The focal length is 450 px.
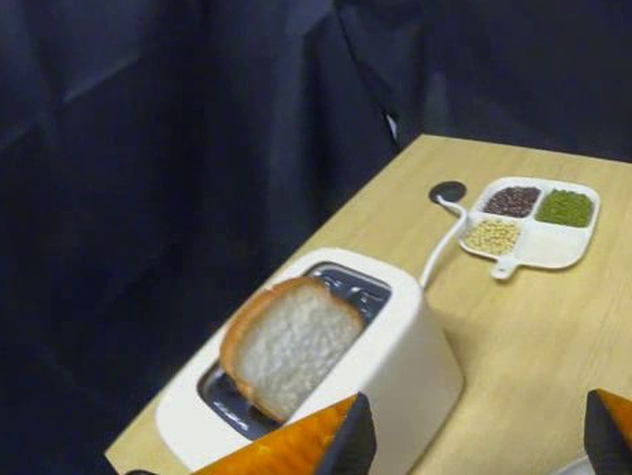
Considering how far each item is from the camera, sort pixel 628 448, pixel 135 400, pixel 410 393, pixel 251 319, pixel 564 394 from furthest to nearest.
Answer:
pixel 135 400, pixel 564 394, pixel 410 393, pixel 251 319, pixel 628 448

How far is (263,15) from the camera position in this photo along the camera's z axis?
0.832 m

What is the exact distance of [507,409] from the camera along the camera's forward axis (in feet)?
1.143

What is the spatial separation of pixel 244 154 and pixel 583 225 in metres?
0.723

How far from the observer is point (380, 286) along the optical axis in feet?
1.014

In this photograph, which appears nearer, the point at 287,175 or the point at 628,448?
the point at 628,448

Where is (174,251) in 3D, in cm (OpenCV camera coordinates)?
(-31.4, 3.7, 95.6)

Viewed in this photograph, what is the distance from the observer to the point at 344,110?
0.972 metres

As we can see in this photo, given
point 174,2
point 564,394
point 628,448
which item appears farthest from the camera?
point 174,2

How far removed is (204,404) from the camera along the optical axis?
28.0 cm

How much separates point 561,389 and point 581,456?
0.078 metres

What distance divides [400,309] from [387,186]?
44.9cm

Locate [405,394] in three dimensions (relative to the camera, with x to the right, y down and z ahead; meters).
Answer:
(0.054, 0.124, 0.290)

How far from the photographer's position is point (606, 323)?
0.364m

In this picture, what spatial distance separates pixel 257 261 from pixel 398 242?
0.550m

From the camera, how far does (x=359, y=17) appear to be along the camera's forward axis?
0.856 meters

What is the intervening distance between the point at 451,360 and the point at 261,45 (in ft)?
2.637

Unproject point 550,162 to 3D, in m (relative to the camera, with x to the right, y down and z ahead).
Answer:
(0.341, -0.129, 0.591)

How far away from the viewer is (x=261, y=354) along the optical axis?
9.85 inches

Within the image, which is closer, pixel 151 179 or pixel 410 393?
pixel 410 393

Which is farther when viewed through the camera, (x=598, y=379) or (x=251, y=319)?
(x=598, y=379)

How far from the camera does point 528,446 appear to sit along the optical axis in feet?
1.023

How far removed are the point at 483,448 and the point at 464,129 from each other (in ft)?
2.595
